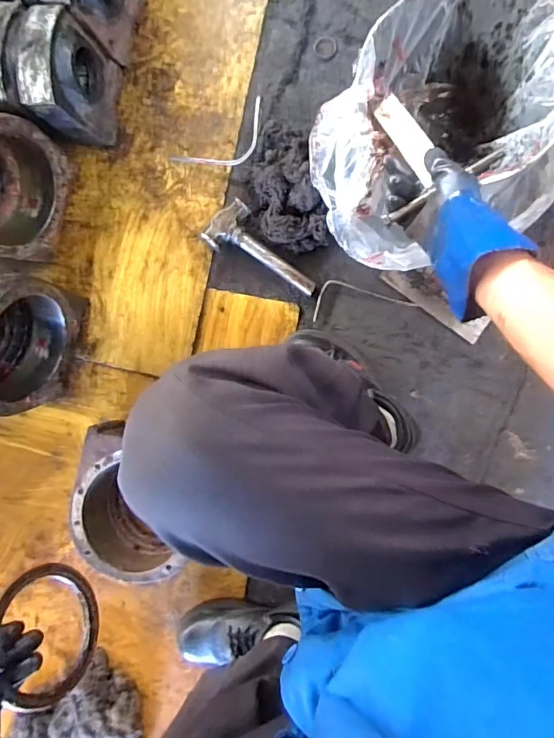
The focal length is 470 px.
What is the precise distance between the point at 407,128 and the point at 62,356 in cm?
69.2

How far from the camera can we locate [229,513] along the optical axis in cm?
33.5

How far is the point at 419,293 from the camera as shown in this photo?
0.783m

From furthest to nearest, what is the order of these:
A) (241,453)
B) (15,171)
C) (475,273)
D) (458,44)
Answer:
(15,171)
(458,44)
(475,273)
(241,453)

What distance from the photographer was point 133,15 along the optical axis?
0.850 meters

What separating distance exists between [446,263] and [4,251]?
2.311ft

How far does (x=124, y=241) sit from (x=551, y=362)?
29.64 inches

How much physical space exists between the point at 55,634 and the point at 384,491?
2.696ft

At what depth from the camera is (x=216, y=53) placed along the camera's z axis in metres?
0.833

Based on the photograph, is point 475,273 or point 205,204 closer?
point 475,273

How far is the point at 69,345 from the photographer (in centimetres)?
87.3

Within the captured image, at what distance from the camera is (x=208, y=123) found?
84.3 cm

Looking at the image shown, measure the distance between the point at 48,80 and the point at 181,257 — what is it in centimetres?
33.4

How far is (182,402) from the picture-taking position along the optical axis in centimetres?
33.6

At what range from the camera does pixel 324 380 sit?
1.386 feet

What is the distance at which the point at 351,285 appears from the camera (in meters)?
0.803

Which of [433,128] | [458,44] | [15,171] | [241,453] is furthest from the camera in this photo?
[15,171]

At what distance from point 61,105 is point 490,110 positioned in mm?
692

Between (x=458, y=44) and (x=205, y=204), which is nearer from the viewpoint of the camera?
(x=458, y=44)

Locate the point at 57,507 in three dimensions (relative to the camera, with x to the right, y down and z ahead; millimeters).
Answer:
(-407, 255, 905)

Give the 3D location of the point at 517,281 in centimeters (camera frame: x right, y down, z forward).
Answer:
(23.0, -8.4, 43.4)

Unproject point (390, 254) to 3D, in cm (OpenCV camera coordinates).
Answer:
(18.4, -18.5, 73.7)

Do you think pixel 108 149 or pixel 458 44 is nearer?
pixel 458 44
